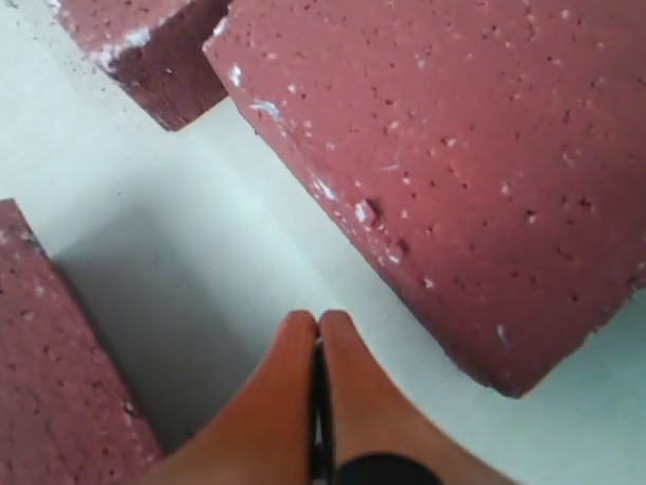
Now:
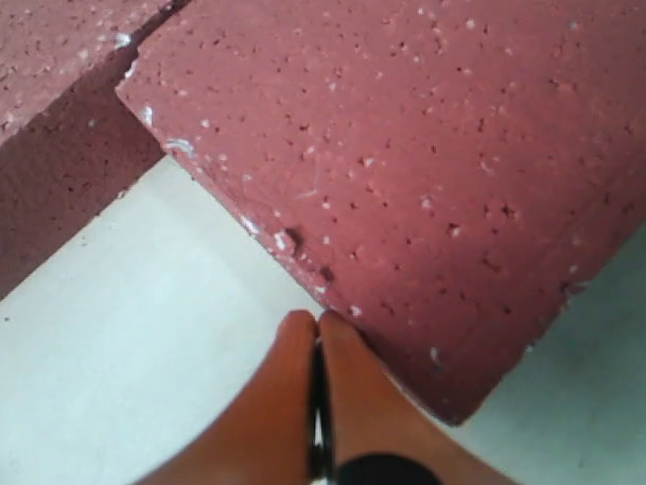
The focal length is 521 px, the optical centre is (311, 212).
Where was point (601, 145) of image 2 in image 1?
out of view
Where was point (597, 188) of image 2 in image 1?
out of view
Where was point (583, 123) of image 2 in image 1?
out of view
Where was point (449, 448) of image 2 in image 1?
on the gripper
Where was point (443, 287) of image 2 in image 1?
moved
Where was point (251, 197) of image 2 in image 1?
moved
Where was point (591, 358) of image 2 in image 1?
out of view
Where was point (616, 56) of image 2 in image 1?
out of view
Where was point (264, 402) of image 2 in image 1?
on the gripper
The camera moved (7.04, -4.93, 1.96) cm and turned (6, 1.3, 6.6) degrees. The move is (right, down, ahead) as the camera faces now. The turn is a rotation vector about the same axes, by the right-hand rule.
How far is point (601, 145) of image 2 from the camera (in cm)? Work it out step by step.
Same point in image 1: out of view, so can't triangulate
Depth by eye ≈ 11.2 cm
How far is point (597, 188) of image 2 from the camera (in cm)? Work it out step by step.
Same point in image 1: out of view, so can't triangulate
Depth by eye ≈ 10.9 cm
